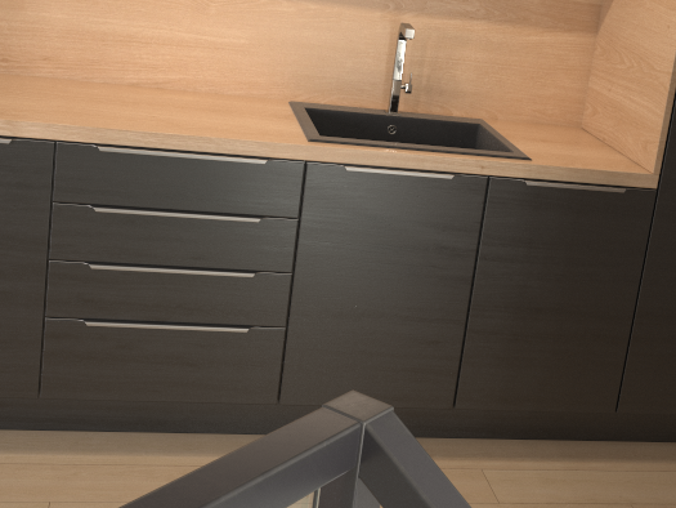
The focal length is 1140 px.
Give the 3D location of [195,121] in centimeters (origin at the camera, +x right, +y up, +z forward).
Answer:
(-38, 35, 307)

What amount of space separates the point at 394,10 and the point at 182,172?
0.95 m

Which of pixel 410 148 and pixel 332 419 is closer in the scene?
pixel 332 419

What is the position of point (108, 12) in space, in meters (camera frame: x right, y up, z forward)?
(-0.67, 0.71, 3.37)

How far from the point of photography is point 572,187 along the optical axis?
10.2ft

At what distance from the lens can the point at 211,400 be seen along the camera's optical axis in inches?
125

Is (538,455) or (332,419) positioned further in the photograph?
(538,455)

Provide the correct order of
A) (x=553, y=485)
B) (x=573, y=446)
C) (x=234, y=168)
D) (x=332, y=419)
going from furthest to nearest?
(x=573, y=446) → (x=553, y=485) → (x=234, y=168) → (x=332, y=419)

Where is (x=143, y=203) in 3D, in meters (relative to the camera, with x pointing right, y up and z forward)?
(-0.49, 0.13, 2.96)

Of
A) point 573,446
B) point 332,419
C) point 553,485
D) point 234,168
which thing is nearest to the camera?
point 332,419

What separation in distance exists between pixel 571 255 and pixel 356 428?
7.03 ft

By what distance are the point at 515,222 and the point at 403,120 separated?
0.55 meters

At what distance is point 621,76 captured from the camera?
133 inches

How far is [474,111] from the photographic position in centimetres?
362

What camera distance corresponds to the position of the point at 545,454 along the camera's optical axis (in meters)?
3.33

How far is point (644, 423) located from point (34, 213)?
6.14ft

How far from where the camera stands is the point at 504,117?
3.64 metres

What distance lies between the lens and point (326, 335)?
10.3 feet

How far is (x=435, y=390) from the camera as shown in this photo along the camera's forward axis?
128 inches

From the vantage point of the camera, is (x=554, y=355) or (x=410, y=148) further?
(x=554, y=355)

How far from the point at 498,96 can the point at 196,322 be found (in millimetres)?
1239

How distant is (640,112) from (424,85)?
0.70 meters

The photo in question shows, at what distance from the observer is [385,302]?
314 centimetres
